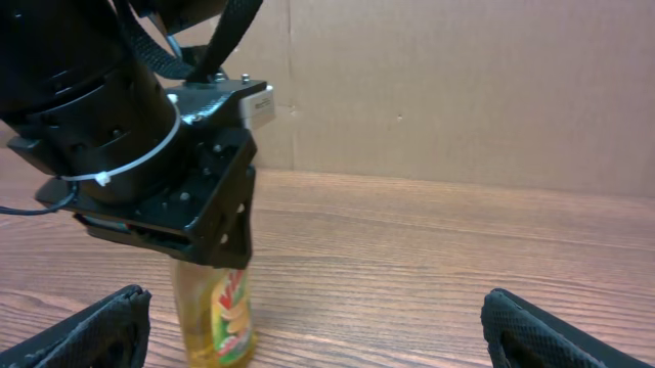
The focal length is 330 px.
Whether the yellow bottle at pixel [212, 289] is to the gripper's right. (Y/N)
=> N.
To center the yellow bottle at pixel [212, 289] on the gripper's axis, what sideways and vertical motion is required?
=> Shift 3.0 inches to the left and 3.5 inches down.
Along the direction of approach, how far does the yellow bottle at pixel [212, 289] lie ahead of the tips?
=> Around 4.0 inches to go.
